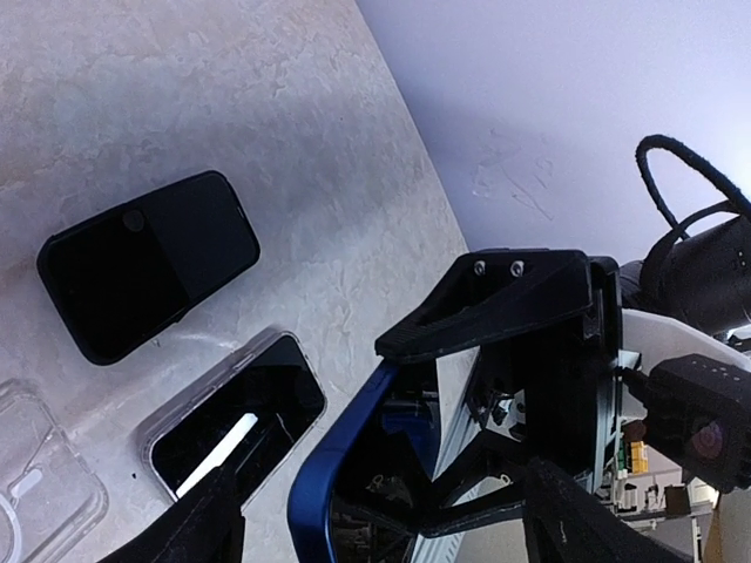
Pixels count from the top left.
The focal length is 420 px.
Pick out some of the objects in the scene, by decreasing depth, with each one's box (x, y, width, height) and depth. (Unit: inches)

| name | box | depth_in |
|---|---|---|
| black smartphone | [144, 333, 182, 171] | 10.1 |
| black smartphone | [38, 171, 223, 194] | 7.9 |

